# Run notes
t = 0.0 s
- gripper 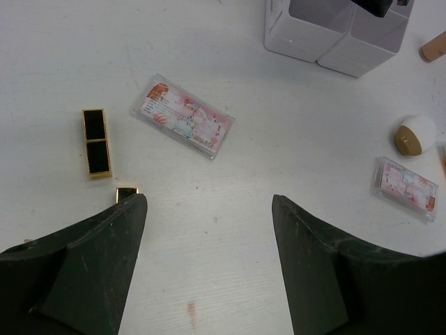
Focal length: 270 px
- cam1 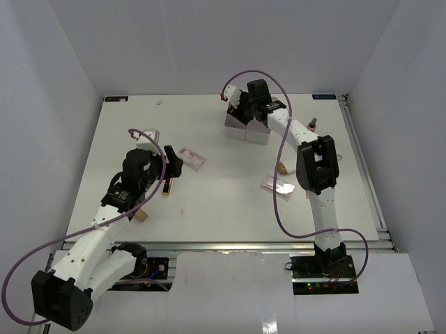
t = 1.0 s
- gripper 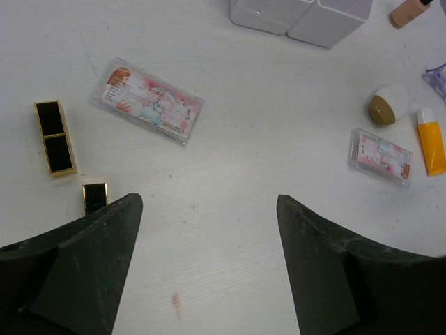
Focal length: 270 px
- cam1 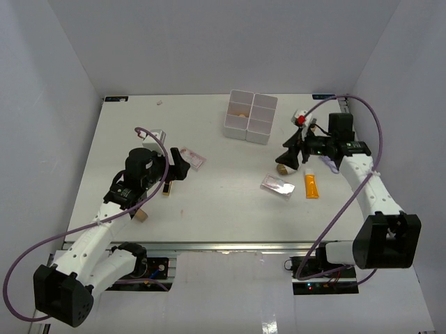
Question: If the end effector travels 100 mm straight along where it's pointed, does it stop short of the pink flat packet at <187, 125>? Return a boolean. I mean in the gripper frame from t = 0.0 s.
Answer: True

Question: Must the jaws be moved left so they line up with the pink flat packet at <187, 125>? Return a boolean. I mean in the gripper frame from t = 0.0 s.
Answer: True

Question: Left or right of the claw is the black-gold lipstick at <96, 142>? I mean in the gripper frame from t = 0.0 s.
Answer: left

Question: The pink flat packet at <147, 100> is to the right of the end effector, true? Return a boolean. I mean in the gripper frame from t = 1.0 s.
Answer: False

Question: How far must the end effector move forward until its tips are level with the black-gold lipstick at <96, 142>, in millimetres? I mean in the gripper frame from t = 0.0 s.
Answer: The black-gold lipstick at <96, 142>: 128 mm.

